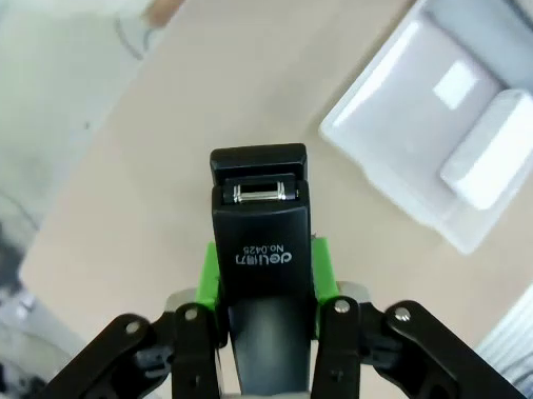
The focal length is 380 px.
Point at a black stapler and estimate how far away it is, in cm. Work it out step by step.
Position in the image: (261, 242)
Edges: (220, 272), (312, 266)
Size in pixels = sqrt((312 - 220)^2 + (272 - 266)^2) = 92 px
Actual size ≈ 2.7 cm
Depth = focal length * actual size / size in pixels = 380 * 2.7 / 92 = 11.2 cm
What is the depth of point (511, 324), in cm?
54.2
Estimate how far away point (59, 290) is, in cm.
50.8
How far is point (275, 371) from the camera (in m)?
0.114
